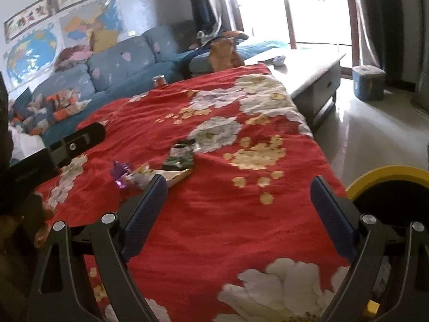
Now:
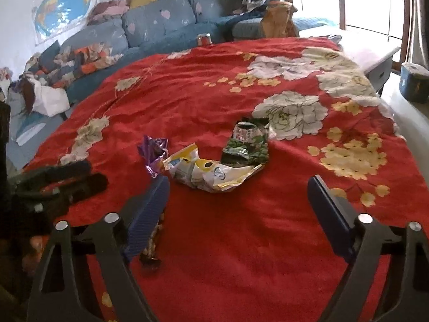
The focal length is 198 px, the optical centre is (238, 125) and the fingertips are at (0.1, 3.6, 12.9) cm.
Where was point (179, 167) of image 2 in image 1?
[137, 177]
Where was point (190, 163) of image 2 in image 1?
[142, 173]
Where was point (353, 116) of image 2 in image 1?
[262, 126]
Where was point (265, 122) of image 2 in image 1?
[193, 142]
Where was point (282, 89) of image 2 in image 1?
[211, 116]
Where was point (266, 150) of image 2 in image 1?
[191, 160]
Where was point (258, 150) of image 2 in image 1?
[186, 160]
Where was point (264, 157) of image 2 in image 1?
[190, 164]
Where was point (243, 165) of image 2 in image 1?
[176, 171]
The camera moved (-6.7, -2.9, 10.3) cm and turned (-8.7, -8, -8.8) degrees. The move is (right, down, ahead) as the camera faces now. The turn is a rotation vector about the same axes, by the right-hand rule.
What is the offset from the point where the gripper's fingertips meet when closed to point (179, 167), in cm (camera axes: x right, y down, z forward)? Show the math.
Same point in image 1: (137, 177)
Lens distortion: too large to triangulate
Depth ≈ 20.5 cm
Right of the camera ≈ -6.4 cm
Down from the camera ≈ 4.5 cm
Offset = (right, down, depth) − fingertips = (-6.4, 4.5, 20.5) − (0.1, 3.6, 12.9) = (-6.5, 0.9, 7.6) cm
Would the fingertips close on that exact spot? no
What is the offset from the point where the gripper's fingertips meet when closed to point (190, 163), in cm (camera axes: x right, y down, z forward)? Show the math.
Same point in image 1: (142, 173)
Lens distortion: too large to triangulate
Depth ≈ 20.4 cm
Right of the camera ≈ -5.1 cm
Down from the camera ≈ 4.0 cm
Offset = (right, down, depth) − fingertips = (-5.1, 4.0, 20.4) − (0.1, 3.6, 12.9) = (-5.2, 0.4, 7.5) cm
Would the fingertips close on that exact spot? no
